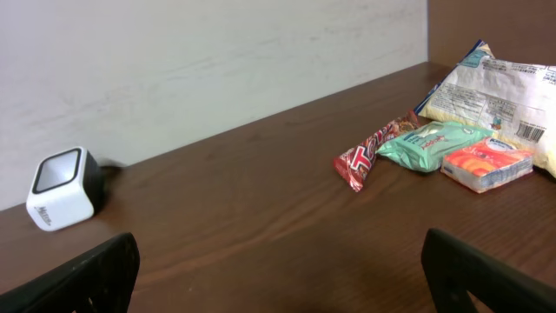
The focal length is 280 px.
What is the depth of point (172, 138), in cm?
58.9
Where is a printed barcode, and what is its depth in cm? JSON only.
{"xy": [530, 133], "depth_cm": 30.2}
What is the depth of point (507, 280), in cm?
6.3
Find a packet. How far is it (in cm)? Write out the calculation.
Pixel: (485, 164)
Edges: (454, 178), (520, 150)
Size in the image = √((520 - 454)² + (178 - 150)²) = 72 px
Actual size ≈ 7.5 cm
Depth = focal length × actual size / size in the image = 280 × 7.5 / 72 = 29.2 cm
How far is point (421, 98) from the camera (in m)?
0.512
